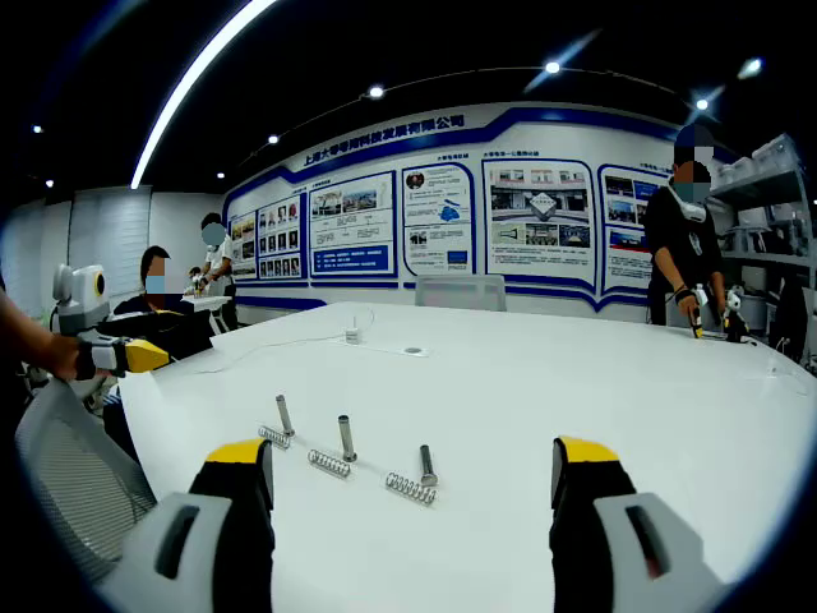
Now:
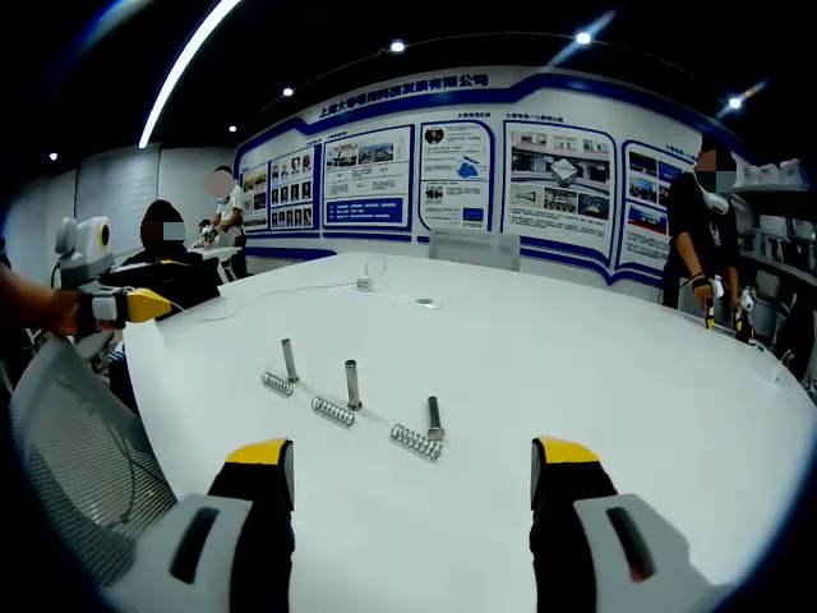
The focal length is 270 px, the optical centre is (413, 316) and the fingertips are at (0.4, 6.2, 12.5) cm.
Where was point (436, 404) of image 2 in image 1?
[428, 452]
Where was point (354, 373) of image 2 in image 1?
[347, 428]
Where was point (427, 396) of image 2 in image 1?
[419, 445]
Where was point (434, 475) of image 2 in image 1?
[430, 520]
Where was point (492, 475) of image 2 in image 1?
[486, 514]
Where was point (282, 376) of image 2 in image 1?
[278, 430]
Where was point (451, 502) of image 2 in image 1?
[447, 542]
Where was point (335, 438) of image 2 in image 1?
[332, 490]
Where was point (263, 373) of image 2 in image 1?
[260, 427]
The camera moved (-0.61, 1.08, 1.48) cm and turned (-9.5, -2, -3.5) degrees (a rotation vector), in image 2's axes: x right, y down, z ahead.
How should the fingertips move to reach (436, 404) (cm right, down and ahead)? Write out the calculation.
Match in image 1: (428, 452)
Lens distortion: small
Without the rotation = (428, 452) rotated by (9.5, 2, 3.5) degrees = (430, 401)
Parallax in x = 430 − 436 = -6 px, too small to triangulate
Estimated depth ≈ 27.6 cm
Right of the camera ≈ 2.5 cm
Down from the camera ≈ 9.3 cm
From the fingertips = (right, down, depth) − fingertips = (2.5, 9.3, 27.6) − (0.4, 6.2, 12.5) = (2.1, 3.1, 15.1) cm
Would closing now pinch that exact spot? no
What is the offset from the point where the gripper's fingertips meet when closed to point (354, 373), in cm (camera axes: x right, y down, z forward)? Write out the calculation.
Match in image 1: (347, 428)
Lens distortion: small
Without the rotation = (347, 428) rotated by (9.5, 2, 3.5) degrees = (355, 374)
Parallax in x = 355 − 354 = 1 px, too small to triangulate
Estimated depth ≈ 26.5 cm
Right of the camera ≈ -6.0 cm
Down from the camera ≈ 5.8 cm
From the fingertips = (right, down, depth) − fingertips = (-6.0, 5.8, 26.5) − (0.4, 6.2, 12.5) = (-6.4, -0.4, 14.0) cm
Would closing now pinch that exact spot? no
